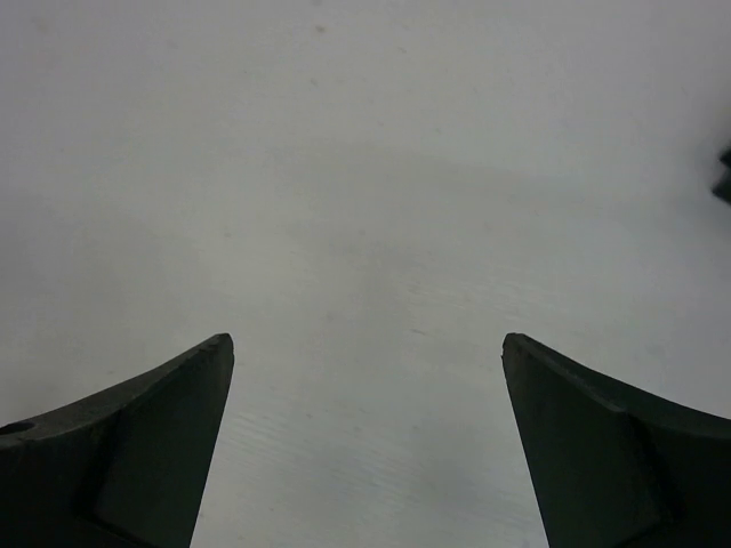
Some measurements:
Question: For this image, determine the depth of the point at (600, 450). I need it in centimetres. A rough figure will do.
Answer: 9 centimetres.

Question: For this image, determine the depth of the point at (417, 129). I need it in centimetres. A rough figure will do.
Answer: 34 centimetres.

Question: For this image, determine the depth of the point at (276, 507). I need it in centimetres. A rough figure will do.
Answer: 30 centimetres.

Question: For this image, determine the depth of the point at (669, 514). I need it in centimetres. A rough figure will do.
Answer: 7 centimetres.

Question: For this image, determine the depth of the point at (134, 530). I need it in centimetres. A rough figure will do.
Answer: 9 centimetres.

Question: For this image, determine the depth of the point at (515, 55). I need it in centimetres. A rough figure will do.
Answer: 34 centimetres.

